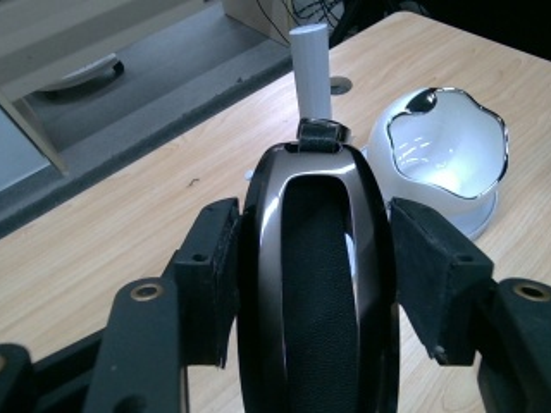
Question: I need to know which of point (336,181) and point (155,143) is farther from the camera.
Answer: point (155,143)

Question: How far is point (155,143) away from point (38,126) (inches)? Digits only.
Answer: 20.1

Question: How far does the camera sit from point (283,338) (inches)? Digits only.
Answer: 3.5

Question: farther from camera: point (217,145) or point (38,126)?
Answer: point (38,126)

